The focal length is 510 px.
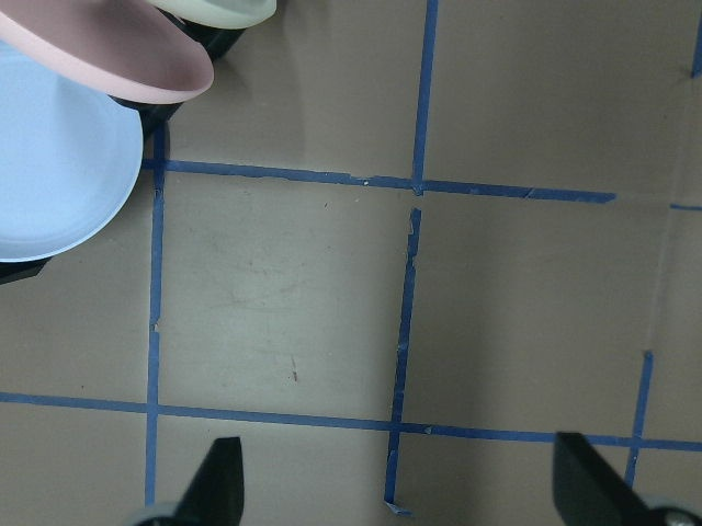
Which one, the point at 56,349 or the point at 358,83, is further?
the point at 56,349

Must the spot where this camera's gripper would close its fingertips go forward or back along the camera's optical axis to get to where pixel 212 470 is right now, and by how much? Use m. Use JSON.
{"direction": "back", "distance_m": 0.035}

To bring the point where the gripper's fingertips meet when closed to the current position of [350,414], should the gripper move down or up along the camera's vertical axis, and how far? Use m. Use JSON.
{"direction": "down", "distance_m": 0.094}

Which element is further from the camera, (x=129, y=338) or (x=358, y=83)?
(x=129, y=338)

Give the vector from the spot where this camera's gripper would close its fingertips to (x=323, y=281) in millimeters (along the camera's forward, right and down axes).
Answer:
(327, -43, -40)

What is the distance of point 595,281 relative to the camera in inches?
19.11

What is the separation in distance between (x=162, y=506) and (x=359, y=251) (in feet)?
1.091

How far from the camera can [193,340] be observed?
0.496 metres

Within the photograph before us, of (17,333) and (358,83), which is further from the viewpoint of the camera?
(17,333)

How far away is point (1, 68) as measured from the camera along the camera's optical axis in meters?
0.436

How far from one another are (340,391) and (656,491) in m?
0.341

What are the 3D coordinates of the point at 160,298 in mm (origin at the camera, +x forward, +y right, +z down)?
(490, -188, 35)

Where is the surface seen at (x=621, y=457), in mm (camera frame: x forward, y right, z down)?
(512, 268, 198)

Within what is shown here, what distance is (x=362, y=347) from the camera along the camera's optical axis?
49.6 cm

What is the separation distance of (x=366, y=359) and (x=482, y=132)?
242 millimetres

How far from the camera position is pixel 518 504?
51.9cm

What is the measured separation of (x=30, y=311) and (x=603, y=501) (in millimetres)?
530

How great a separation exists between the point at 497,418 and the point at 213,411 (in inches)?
11.16

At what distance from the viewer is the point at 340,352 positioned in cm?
49.7

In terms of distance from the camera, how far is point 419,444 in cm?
51.0

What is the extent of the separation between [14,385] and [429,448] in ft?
1.373

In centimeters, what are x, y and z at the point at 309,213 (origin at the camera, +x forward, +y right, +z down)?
(47.8, -4.3, -4.6)

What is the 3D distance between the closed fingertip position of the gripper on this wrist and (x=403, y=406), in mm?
356

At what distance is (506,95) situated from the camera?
46.2cm

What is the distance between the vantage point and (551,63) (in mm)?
458
